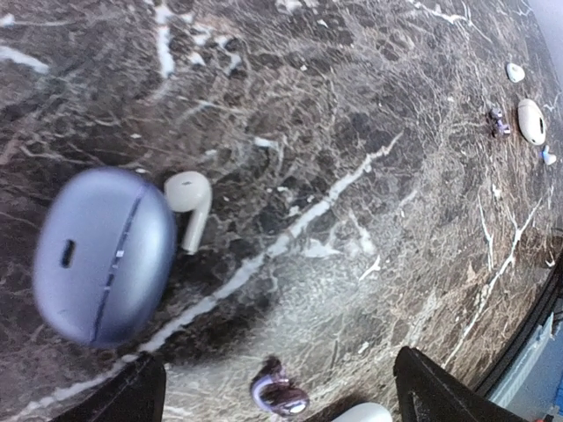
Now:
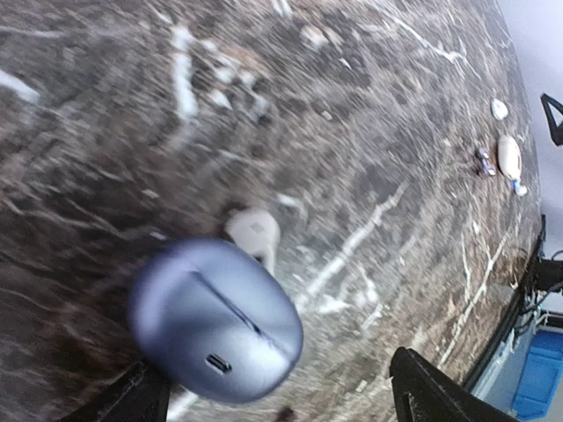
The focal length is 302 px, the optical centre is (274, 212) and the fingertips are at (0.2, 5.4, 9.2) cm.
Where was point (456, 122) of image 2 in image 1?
[461, 81]
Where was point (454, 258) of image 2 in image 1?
[470, 219]
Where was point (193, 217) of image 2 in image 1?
[172, 156]
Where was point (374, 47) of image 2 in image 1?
[355, 8]
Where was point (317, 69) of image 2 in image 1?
[292, 30]
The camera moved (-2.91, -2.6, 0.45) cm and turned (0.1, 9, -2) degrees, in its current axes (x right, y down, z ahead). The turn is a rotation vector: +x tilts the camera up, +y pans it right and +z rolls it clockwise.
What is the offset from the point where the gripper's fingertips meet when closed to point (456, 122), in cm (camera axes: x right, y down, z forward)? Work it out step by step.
In image 1: (461, 81)
Lens distortion: too large to triangulate
Depth by eye ≈ 21.2 cm
Right of the camera ≈ 15.1 cm
Down from the camera ≈ -7.4 cm
From the fingertips = (right, down, depth) - fingertips = (15.1, -7.4, 21.2) - (0.2, 5.4, 9.2) = (14.9, -12.8, 12.0) cm
If I closed now, would that point be between the fingertips? no
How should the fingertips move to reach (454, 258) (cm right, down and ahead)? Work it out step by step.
In image 1: (470, 219)
Lens distortion: large, but it mostly cancels out here
Without the rotation = (470, 219) rotated by (-0.1, -9, 2) degrees = (408, 224)
Parallax in x = 408 - 454 = -46 px
Pixels from centre = 408 - 274 = 134 px
Depth = (focal length * move right - pixels from centre * move ahead) / parallax = (302 * (-2.91) - 134 * 0.45) / (-46) = (-878.82 - 60.3) / (-46) = -939.12 / (-46) = 20.4 cm
Right of the camera ≈ 14.0 cm
Down from the camera ≈ 3.5 cm
From the fingertips = (right, down, depth) - fingertips = (14.0, 3.5, 20.4) - (0.2, 5.4, 9.2) = (13.8, -1.9, 11.2) cm
If I closed now, would that point be between the fingertips? no
